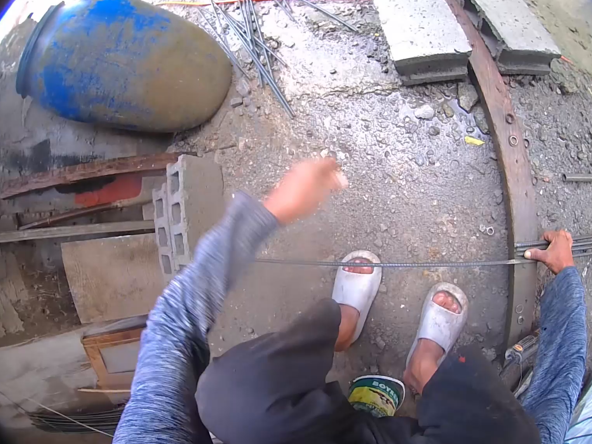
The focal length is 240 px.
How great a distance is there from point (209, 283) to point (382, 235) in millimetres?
454

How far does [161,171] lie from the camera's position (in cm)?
86.1

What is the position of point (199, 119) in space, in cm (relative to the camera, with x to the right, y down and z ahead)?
(-39.4, -41.6, 84.9)

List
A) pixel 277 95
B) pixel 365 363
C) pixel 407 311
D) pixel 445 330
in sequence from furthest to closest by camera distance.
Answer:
pixel 277 95, pixel 365 363, pixel 407 311, pixel 445 330

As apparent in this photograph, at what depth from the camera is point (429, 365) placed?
0.383 meters

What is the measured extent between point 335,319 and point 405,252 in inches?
11.32

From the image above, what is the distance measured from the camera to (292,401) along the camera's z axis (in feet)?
0.575

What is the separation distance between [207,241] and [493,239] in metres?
0.612

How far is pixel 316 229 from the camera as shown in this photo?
2.293 ft

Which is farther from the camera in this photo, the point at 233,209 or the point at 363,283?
the point at 363,283

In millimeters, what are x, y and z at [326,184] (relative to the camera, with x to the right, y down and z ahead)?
(48, -60, 376)

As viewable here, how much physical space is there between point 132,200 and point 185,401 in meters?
0.923

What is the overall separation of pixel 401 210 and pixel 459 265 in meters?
0.211

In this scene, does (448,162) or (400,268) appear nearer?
(448,162)

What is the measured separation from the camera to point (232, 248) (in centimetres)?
31.8

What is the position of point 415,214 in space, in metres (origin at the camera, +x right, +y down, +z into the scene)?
(0.302, -0.020, 0.552)

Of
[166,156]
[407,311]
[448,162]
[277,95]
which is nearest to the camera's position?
[448,162]

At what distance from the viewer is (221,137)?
2.917 feet

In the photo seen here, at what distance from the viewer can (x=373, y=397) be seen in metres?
0.479

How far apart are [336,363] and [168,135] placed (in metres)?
1.254

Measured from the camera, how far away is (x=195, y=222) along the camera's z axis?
0.762 metres

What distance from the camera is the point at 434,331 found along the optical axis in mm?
448

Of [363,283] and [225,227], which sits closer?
[225,227]
